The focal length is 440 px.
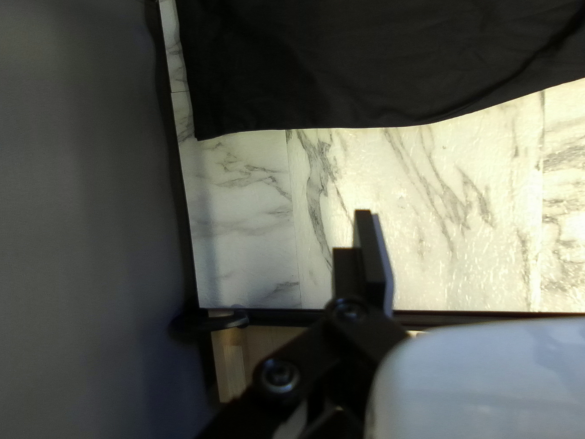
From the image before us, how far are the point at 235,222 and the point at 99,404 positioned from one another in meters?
0.273

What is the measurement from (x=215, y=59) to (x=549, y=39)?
0.396 meters

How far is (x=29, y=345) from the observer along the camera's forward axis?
16.90 inches

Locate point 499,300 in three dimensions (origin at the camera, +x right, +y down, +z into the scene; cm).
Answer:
(26.1, 10.2, 53.6)

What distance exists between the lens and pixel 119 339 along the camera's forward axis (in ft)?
1.775

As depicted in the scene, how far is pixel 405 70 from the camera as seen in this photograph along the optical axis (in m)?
0.518

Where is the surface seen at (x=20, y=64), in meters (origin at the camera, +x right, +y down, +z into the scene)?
(-0.254, -0.144, 0.428)

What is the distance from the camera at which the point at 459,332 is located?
7.5cm

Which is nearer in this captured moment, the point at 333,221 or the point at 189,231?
the point at 333,221

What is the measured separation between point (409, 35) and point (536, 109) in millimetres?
168

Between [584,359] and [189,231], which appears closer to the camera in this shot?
[584,359]

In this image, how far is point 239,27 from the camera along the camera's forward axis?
561mm

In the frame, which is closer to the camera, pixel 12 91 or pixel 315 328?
pixel 315 328

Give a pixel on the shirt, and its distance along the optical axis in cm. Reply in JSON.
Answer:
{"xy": [412, 65], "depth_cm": 51.6}

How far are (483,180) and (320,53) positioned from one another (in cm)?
25.1

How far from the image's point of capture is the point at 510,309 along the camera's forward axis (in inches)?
21.01

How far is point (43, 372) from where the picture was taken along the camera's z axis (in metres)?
0.443

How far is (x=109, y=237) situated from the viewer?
52.9 cm
